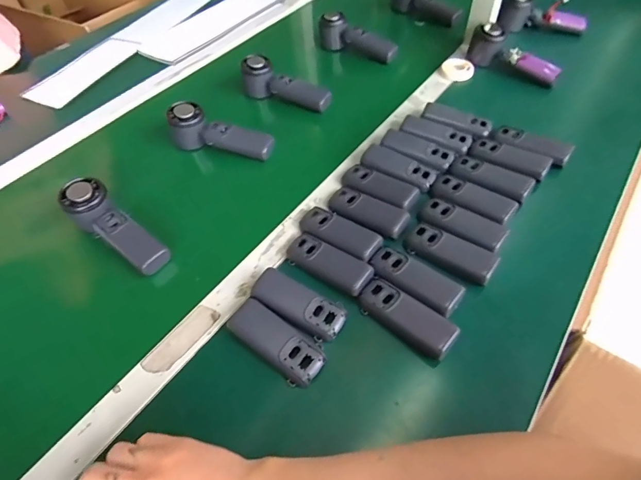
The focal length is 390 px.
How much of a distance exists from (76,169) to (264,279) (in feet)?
2.260

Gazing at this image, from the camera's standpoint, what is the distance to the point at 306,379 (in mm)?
373

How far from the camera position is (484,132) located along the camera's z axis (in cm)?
57.3

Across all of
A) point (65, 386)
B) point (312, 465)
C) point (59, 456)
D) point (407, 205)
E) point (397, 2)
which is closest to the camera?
point (312, 465)

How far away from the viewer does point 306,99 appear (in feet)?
2.107

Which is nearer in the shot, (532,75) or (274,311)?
(274,311)

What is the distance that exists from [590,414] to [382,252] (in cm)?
26.7

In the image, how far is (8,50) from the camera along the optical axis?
773 millimetres

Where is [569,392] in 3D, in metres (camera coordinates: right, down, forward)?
(0.260, 0.159, 0.401)

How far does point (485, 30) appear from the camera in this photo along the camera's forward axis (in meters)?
0.671

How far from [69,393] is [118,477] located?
1.030 feet

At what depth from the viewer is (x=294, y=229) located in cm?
49.1

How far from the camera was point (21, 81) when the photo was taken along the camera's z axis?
2.543 feet

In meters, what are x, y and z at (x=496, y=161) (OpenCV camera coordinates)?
(0.243, -0.108, 0.531)

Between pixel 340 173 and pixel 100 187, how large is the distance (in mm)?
316

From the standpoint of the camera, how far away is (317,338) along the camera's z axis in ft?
1.317

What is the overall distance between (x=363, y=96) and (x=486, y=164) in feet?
1.430

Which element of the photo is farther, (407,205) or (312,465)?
(407,205)

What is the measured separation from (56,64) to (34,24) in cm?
17.3

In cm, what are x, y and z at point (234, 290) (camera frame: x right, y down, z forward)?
(-9.9, 5.8, 44.3)

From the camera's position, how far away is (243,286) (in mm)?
446

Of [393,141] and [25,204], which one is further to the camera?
[25,204]

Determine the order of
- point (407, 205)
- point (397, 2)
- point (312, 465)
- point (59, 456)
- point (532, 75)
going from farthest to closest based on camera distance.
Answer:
point (397, 2), point (532, 75), point (407, 205), point (59, 456), point (312, 465)
